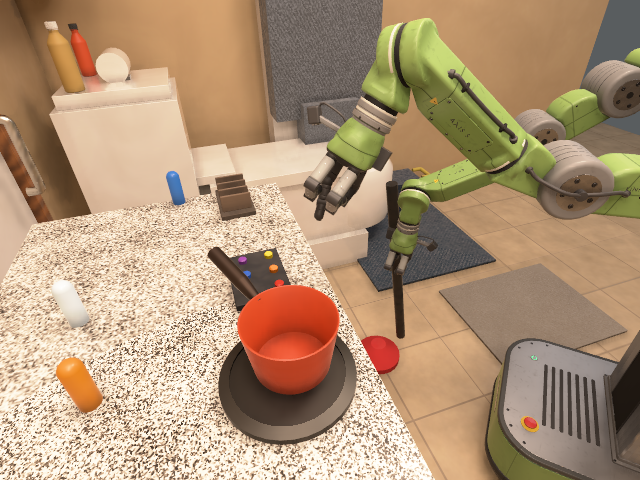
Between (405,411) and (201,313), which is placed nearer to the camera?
(201,313)

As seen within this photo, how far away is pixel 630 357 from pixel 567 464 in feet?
1.159

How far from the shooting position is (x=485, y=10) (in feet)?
7.422

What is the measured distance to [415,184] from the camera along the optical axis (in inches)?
38.73

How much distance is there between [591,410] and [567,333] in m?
0.609

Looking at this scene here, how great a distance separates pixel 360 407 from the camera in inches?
19.72

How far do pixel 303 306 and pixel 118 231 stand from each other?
1.756 feet

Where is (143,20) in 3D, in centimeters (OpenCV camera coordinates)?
(-80.9, -100.6, 177.8)

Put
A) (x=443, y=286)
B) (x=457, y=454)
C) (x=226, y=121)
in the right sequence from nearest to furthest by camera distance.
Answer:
(x=457, y=454), (x=443, y=286), (x=226, y=121)

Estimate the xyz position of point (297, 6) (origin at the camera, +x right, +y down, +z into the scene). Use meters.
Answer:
(-0.100, -1.037, 1.722)

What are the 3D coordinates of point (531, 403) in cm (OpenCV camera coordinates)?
(63.3, 48.9, 116.1)

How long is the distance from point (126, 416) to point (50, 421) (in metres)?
0.097

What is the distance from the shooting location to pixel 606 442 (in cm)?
106.1

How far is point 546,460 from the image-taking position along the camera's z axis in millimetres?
1028

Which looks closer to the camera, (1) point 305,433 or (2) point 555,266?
(1) point 305,433

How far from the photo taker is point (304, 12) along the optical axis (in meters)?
1.744

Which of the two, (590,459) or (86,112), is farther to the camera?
(86,112)

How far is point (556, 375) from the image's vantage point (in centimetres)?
123.7

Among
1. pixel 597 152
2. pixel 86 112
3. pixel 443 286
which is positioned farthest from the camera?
pixel 597 152

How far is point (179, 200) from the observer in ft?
3.107

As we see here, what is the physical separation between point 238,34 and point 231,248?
1552mm

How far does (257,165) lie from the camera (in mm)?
1841

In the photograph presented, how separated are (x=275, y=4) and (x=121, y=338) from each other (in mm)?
1607
